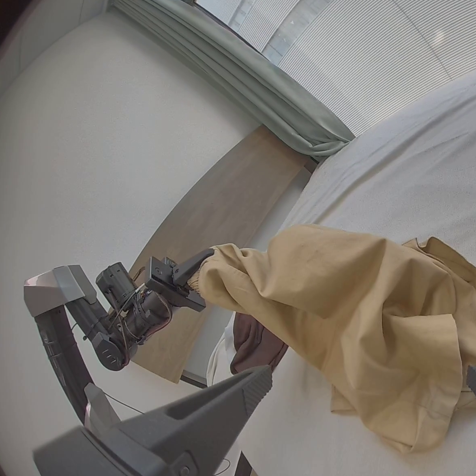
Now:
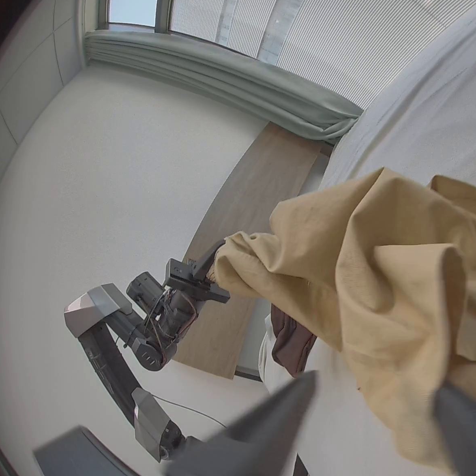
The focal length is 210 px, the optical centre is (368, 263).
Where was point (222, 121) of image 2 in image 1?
[215, 111]
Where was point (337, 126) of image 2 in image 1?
[326, 146]
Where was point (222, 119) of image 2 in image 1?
[216, 109]
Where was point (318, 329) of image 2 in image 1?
[302, 350]
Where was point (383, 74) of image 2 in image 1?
[381, 107]
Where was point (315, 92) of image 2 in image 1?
[313, 107]
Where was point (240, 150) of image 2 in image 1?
[226, 145]
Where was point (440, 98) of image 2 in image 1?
[436, 155]
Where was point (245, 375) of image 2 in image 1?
[191, 381]
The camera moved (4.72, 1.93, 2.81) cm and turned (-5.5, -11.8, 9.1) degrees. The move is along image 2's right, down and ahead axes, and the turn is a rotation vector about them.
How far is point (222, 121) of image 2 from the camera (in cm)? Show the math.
In image 1: (215, 111)
Lens distortion: too large to triangulate
Estimated depth ≈ 101.0 cm
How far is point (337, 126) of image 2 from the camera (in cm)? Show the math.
In image 1: (326, 146)
Lens distortion: too large to triangulate
Estimated depth ≈ 113.2 cm
